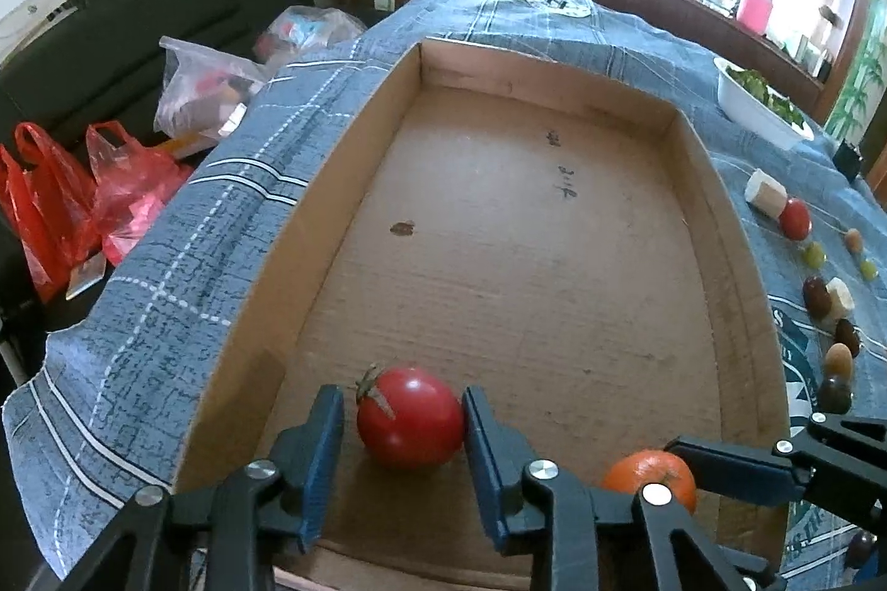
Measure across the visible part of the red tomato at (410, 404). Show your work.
True span ~ 2.9 cm
Edge pixels: (410, 367), (410, 469)
Span in pixels = 469 - 367 = 102 px
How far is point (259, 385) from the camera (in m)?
0.121
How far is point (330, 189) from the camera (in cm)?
15.5
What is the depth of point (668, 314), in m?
0.151
